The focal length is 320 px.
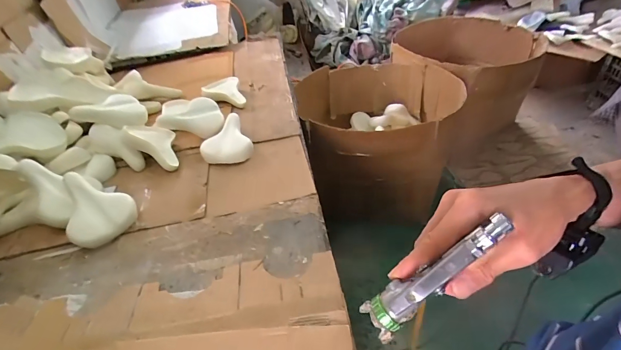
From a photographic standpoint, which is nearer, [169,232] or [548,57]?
[169,232]

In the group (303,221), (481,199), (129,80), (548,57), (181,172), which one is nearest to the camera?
(481,199)

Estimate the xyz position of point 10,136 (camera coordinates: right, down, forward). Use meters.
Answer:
(-1.122, -0.144, 1.194)

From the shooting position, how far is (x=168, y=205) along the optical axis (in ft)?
3.627

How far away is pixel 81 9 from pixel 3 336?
235.3cm

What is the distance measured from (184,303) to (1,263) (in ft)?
2.185

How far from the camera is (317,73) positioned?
2.010 metres

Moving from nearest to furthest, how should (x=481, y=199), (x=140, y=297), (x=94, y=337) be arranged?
(x=481, y=199)
(x=94, y=337)
(x=140, y=297)

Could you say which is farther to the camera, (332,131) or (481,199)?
(332,131)

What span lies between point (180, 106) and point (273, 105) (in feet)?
1.375

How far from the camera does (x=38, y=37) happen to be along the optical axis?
173.7cm

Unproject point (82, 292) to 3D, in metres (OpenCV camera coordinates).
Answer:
(-0.595, 0.307, 0.835)

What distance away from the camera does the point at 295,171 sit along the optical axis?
1262mm

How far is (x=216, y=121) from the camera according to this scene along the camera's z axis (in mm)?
1390

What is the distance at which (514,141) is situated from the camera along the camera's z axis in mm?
2299

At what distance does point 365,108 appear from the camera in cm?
224.6

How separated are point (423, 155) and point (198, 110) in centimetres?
105.3

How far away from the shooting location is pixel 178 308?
0.736 metres

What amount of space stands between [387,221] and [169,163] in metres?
1.180

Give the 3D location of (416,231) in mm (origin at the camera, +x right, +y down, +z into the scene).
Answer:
(576, 306, 1746)

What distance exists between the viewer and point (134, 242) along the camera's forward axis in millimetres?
965

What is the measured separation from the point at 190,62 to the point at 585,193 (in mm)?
2243

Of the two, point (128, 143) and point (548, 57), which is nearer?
point (128, 143)
